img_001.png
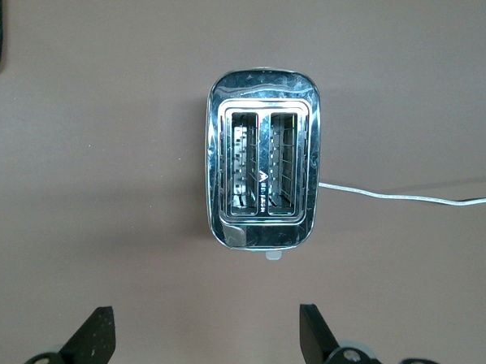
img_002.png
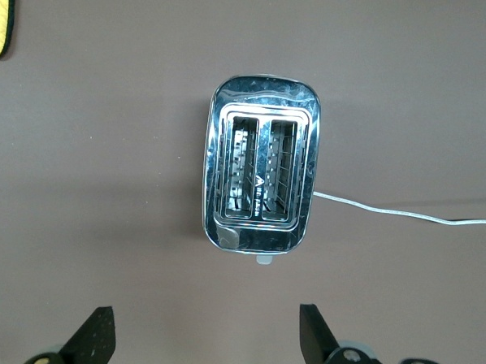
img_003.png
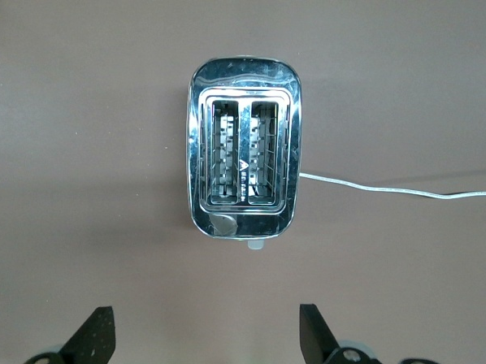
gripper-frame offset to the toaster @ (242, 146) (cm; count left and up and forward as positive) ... [-3.3, 9.6, 27.3]
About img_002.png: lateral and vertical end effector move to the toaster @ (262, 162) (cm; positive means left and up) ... [-6.2, 7.4]
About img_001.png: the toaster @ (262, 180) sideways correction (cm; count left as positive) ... -6.1
